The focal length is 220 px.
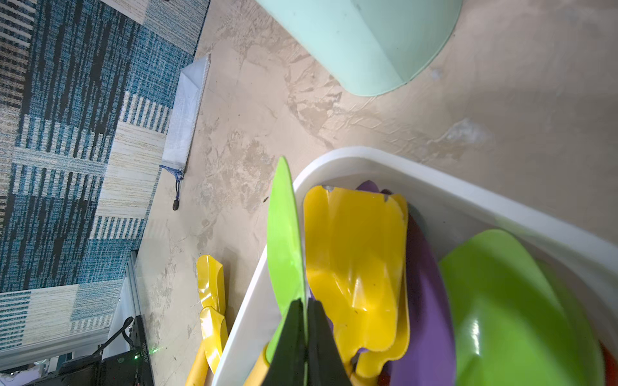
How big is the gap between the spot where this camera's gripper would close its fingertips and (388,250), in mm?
48

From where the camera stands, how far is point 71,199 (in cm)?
54.1

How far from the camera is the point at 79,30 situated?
43.8 centimetres

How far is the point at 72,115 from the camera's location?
481 mm

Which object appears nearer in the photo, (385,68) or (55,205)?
(385,68)

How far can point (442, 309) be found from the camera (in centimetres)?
9.7

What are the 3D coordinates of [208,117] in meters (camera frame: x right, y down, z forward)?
(-0.183, -0.132, 0.415)

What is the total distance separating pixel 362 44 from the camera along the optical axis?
0.439 feet

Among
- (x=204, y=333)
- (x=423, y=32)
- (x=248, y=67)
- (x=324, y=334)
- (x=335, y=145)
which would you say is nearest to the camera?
(x=324, y=334)

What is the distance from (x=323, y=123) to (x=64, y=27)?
581mm

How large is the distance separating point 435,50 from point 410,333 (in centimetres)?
17.0

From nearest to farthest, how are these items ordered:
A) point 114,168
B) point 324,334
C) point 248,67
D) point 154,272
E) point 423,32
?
1. point 324,334
2. point 423,32
3. point 248,67
4. point 154,272
5. point 114,168

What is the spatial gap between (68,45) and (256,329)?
63.6 centimetres

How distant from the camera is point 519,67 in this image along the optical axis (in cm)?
12.7

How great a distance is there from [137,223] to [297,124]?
2.192ft

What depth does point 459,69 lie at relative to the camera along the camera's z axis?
14.7 cm

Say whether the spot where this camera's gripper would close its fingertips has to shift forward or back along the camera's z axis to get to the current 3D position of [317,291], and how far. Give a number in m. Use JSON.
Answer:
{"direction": "forward", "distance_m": 0.043}

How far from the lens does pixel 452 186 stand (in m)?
0.086

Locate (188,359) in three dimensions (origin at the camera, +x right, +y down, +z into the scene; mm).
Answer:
(-189, 254, 350)

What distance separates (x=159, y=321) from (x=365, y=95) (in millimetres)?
552

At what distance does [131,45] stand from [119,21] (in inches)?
1.60

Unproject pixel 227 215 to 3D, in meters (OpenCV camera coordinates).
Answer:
(-0.115, 0.034, 0.324)

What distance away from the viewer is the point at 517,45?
0.129m

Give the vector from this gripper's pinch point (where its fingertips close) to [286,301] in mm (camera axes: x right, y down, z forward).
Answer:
(-10, 2, 16)

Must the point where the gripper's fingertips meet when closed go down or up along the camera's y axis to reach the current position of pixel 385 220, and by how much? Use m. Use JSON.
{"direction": "up", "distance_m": 0.037}

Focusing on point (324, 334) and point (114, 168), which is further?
point (114, 168)

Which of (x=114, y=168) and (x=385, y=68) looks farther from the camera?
(x=114, y=168)
